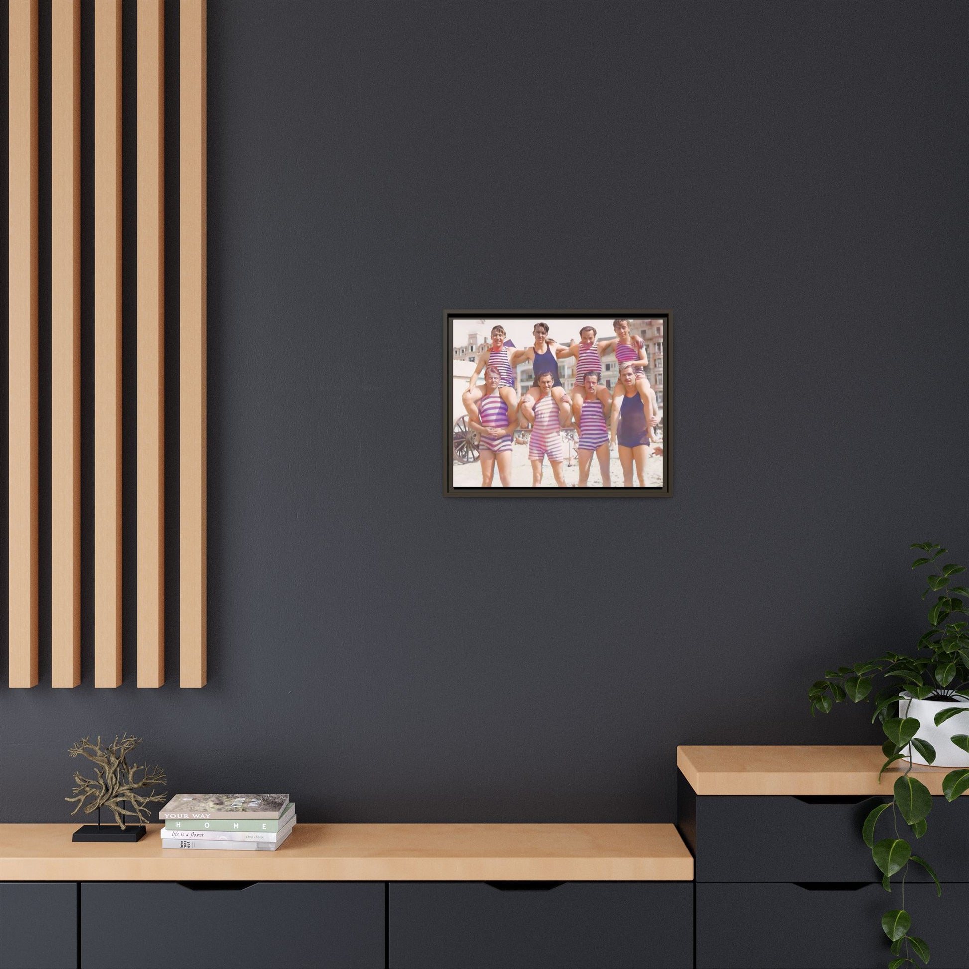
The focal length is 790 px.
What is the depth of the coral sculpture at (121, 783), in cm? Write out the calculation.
Endpoints: (65, 798), (165, 798)
True span ≈ 25.4 cm
Span in the image = 165 - 65 = 100 px
Depth = focal length · true span / span in the image = 790 · 25.4 / 100 = 200.7 cm
